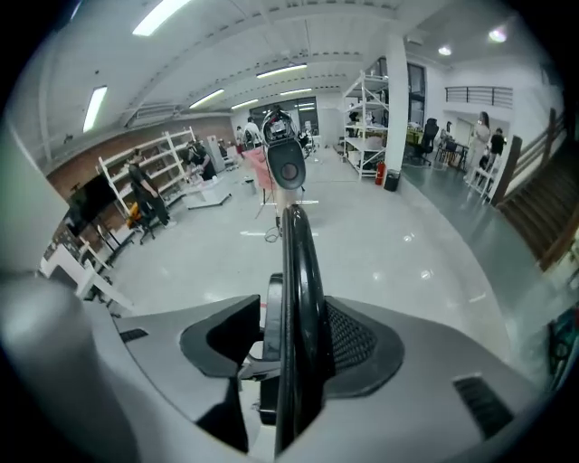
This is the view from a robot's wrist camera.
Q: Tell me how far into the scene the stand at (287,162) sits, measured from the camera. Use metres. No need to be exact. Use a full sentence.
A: The image puts the stand at (287,162) at a depth of 1.1 metres.
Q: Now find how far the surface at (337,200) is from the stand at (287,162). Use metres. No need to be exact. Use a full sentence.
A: distance from the stand at (287,162) to the surface at (337,200) is roughly 1.2 metres
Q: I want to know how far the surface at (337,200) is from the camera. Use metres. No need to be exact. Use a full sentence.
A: Along the camera's viewing axis, the surface at (337,200) is 2.0 metres out.
